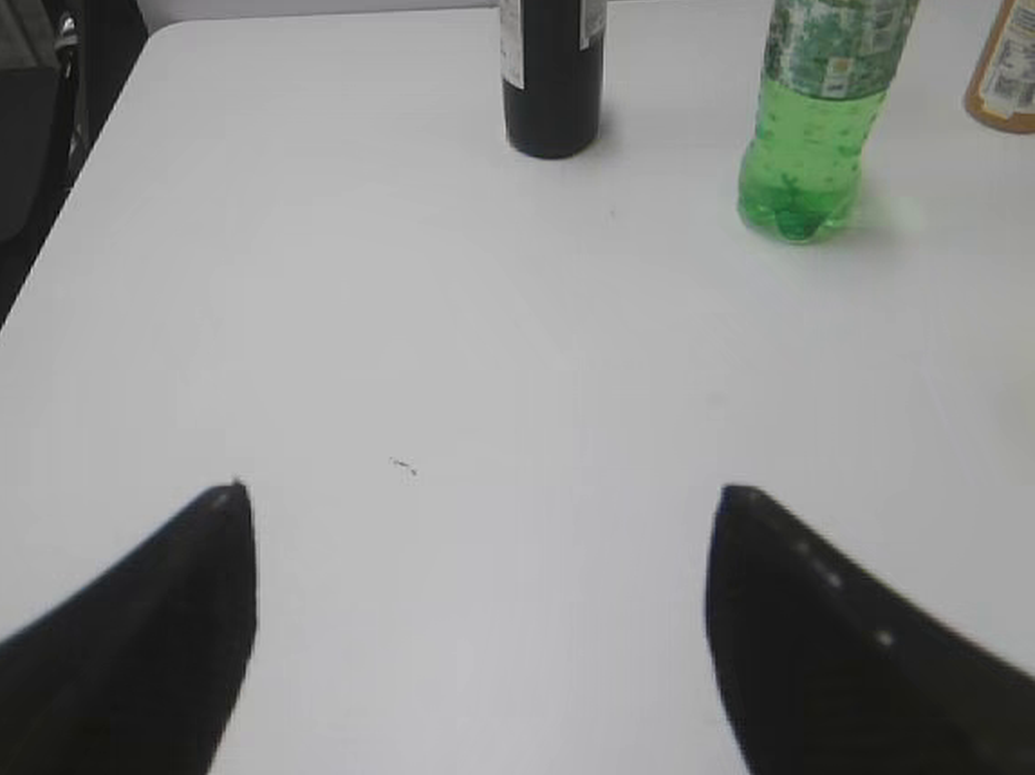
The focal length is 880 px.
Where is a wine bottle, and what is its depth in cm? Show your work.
Location: (551, 28)
Edges: (501, 34), (604, 34)
Size in the image = 604 − 501 = 103 px
Real size ≈ 5.5 cm
Distance from the camera = focal length × real size ÷ size in the image = 880 × 5.5 ÷ 103 = 47.0 cm
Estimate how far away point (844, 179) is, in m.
0.438
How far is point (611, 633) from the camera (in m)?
0.322
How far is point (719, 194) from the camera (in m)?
0.489
